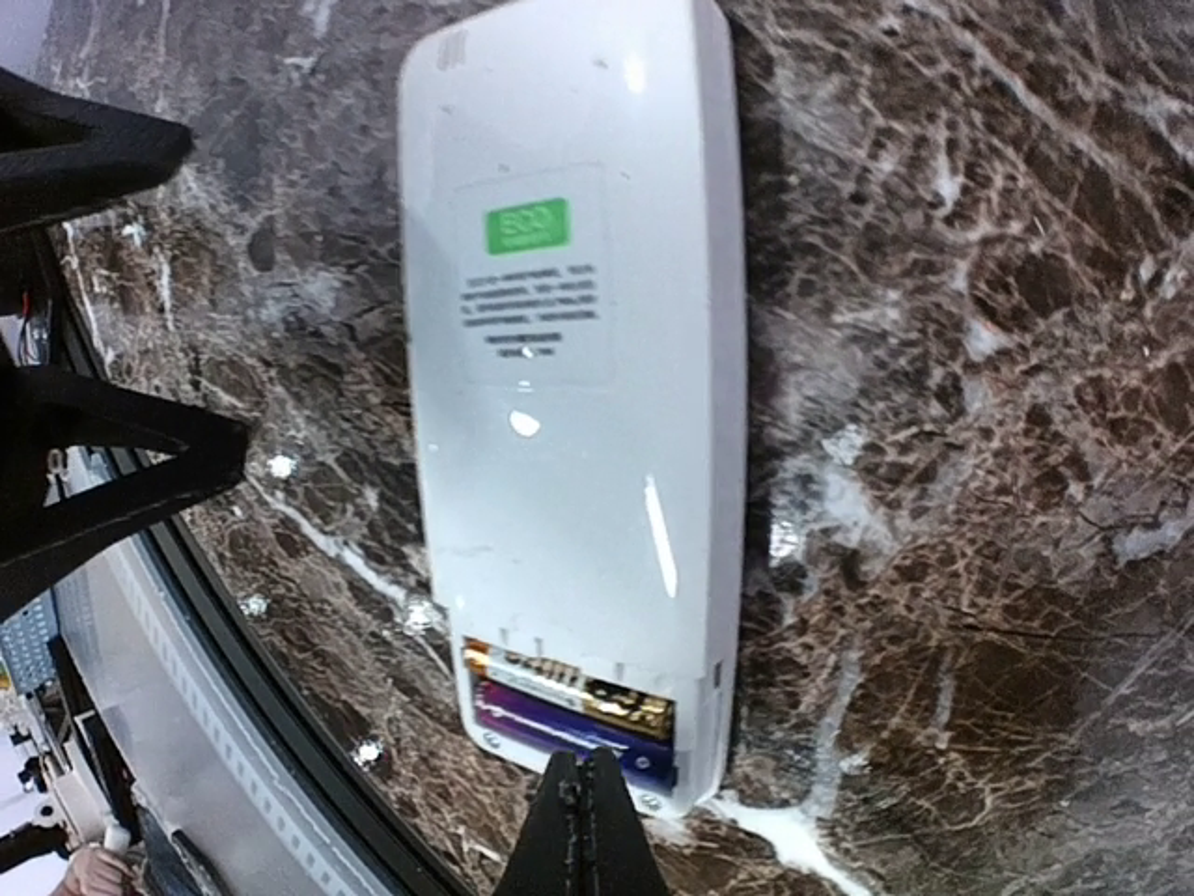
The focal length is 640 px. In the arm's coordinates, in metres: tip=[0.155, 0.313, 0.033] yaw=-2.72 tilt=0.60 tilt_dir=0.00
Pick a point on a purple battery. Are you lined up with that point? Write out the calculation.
Purple battery: at (536, 723)
Where the gripper would land, going straight down: (613, 742)
Gap right in the image ≈ -0.016 m
Gap up in the image ≈ -0.002 m
Image right, in the arm's axes = (cos(yaw), sin(yaw)) = (cos(-2.72), sin(-2.72)) = (-0.912, -0.409)
Image up, in the arm's axes = (-sin(yaw), cos(yaw)) = (0.409, -0.912)
Move = gap right × image right + gap up × image up = -0.016 × (-0.912, -0.409) + (-0.002) × (0.409, -0.912) = (0.014, 0.008) m
Goal = tip + move = (0.155, 0.313) + (0.014, 0.008) = (0.169, 0.321) m
Length of the move = √(0.014² + 0.008²) = 0.016 m
Lined up (within 0.02 m)? 0.016 < 0.02, so yes
